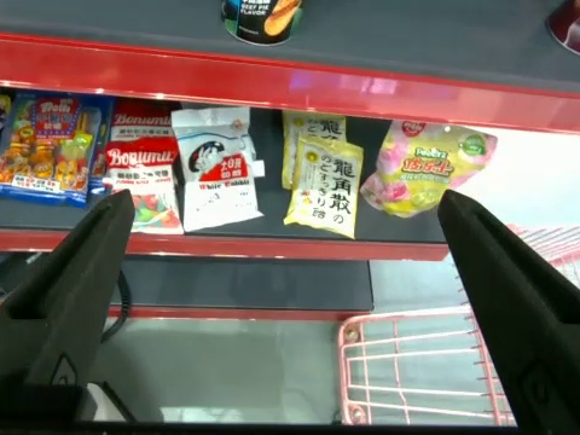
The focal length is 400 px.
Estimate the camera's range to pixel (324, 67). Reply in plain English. Depth: 0.332 metres.
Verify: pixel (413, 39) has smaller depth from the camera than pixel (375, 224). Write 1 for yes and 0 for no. 1
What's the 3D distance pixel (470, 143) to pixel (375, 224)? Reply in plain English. I get 0.210 metres.
